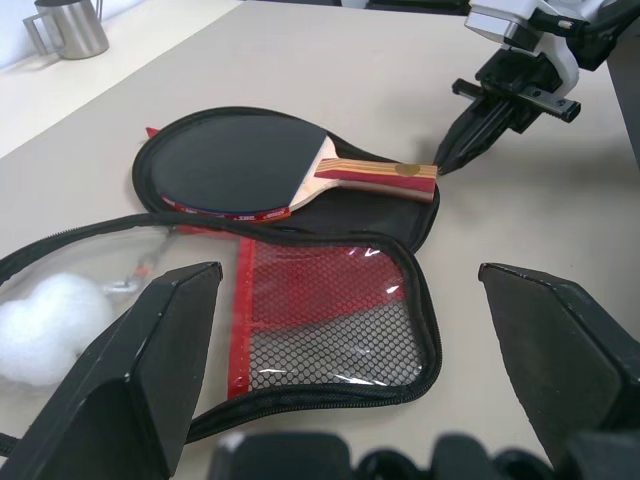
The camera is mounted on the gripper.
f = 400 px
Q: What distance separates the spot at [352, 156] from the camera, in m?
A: 0.356
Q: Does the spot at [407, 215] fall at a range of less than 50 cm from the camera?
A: Yes.
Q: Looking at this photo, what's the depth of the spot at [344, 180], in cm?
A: 31.5
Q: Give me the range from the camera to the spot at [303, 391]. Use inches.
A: 7.6
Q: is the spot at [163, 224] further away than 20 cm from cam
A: Yes.
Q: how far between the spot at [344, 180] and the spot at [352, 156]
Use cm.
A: 5.1
